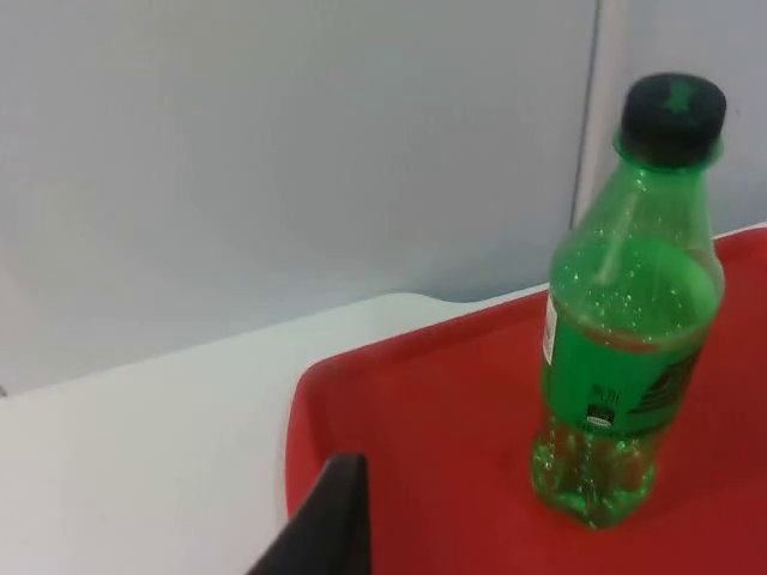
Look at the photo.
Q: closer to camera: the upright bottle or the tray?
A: upright bottle
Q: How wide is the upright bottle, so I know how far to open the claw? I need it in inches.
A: 2
